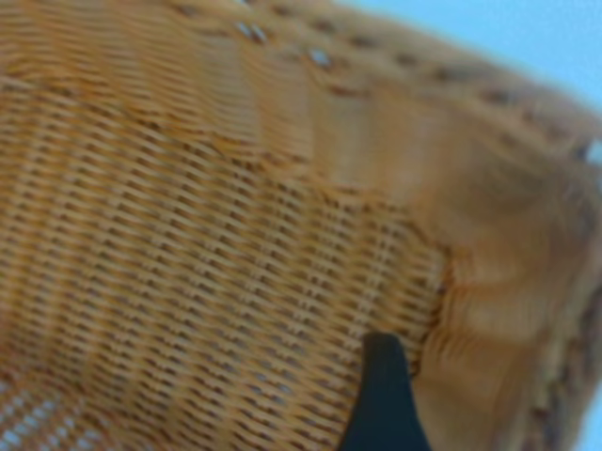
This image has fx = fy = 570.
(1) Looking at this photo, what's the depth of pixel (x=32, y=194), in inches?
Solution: 10.0 inches
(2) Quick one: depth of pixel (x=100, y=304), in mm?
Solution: 247 millimeters
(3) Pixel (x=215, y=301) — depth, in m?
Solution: 0.238 meters
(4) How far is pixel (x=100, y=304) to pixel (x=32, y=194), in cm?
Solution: 5.8 centimeters
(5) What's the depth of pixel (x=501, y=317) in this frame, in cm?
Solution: 16.9 centimeters
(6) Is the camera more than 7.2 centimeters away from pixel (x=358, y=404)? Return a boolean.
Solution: True
